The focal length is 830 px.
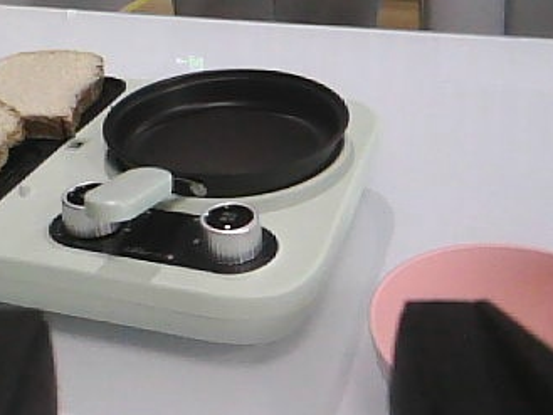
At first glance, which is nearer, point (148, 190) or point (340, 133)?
point (148, 190)

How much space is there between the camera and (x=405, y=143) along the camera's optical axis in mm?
679

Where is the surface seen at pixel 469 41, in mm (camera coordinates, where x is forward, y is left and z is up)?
(880, -202, 175)

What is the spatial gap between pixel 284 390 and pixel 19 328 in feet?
1.114

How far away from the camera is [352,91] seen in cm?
77.3

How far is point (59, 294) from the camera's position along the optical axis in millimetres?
449

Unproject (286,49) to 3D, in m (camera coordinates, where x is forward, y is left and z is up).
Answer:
(0.875, -0.011, 0.168)

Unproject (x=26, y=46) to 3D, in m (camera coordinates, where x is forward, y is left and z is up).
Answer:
(0.914, 0.285, 0.183)

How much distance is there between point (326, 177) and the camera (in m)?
0.506

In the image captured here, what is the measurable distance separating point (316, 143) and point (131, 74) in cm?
33.5

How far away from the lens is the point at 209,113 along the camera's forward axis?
0.605 metres

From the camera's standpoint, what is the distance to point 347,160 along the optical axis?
52.5 centimetres

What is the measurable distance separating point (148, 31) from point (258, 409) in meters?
0.617

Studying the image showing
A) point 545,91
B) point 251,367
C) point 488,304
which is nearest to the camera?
point 488,304

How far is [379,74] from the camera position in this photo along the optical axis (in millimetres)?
808

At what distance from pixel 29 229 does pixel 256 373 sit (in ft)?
0.496

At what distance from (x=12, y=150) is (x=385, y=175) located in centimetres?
27.5

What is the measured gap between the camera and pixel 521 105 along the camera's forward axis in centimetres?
73.9

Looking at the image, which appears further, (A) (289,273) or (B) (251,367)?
(B) (251,367)

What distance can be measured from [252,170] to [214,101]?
0.108m

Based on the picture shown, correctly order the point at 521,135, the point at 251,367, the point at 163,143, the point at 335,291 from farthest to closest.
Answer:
the point at 521,135, the point at 163,143, the point at 335,291, the point at 251,367

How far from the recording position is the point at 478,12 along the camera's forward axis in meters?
1.282
